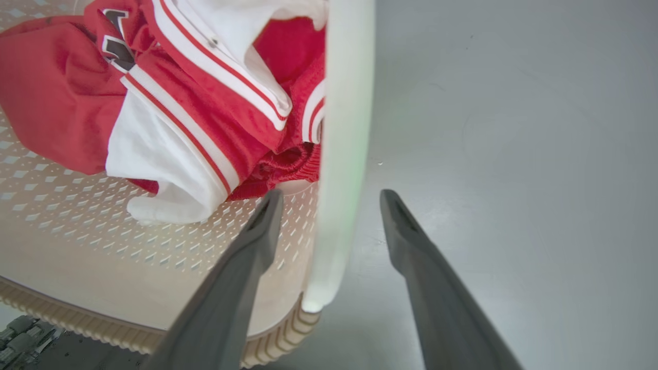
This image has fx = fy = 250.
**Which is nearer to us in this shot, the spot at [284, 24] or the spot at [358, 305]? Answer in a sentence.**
Between the spot at [284, 24] and the spot at [358, 305], the one closer to the camera is the spot at [284, 24].

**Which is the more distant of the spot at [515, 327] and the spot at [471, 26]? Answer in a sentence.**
In this photo, of the spot at [515, 327] and the spot at [471, 26], the more distant one is the spot at [515, 327].

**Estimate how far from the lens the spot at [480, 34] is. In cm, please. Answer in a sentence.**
The spot at [480, 34] is at a depth of 19.1 centimeters.

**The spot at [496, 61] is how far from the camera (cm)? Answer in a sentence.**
The z-distance from the camera to the spot at [496, 61] is 19.6 centimeters.

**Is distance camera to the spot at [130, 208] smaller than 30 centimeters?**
Yes.

